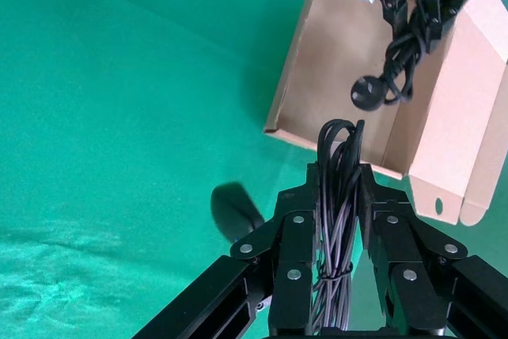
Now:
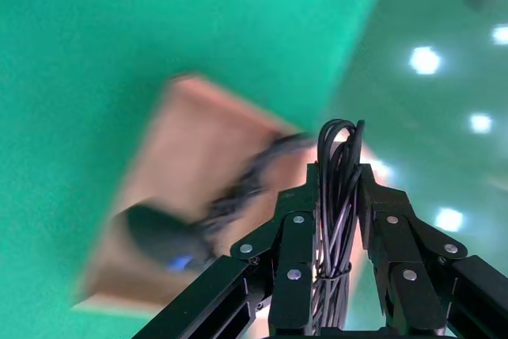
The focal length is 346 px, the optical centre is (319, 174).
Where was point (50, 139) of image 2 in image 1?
[236, 8]
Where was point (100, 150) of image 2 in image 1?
[272, 19]
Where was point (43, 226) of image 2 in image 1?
[235, 85]
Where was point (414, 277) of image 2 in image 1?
on the gripper
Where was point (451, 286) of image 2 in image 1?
on the gripper
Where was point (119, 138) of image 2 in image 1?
[285, 8]
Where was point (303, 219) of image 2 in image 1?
on the gripper
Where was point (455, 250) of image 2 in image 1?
on the gripper
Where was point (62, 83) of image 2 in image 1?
out of view
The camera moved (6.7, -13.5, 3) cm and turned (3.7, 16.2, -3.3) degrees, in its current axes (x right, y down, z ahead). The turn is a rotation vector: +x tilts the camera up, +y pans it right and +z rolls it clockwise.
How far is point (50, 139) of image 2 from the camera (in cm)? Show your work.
Match in image 1: (236, 8)
Lens distortion: small
Corrected for the turn = (236, 8) rotated by (-3.7, -16.2, 3.3) degrees = (137, 10)
Disparity in y = 10 - 139 = -129 px
Pixels from centre = 10 - 174 = -164 px
Depth = (focal length * move down - pixels from centre * move ahead) / disparity = (346 * (-13.5) - (-164) * 3) / (-129) = (-4671 - (-492)) / (-129) = -4179 / (-129) = 32.4 cm
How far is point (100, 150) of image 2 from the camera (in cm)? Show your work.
Match in image 1: (272, 19)
Lens distortion: small
Corrected for the turn = (272, 19) rotated by (-3.7, -16.2, 3.3) degrees = (178, 29)
Disparity in y = 29 - 150 = -121 px
Pixels from centre = 29 - 174 = -145 px
Depth = (focal length * move down - pixels from centre * move ahead) / disparity = (346 * (-13.5) - (-145) * 3) / (-121) = (-4671 - (-435)) / (-121) = -4236 / (-121) = 35.0 cm
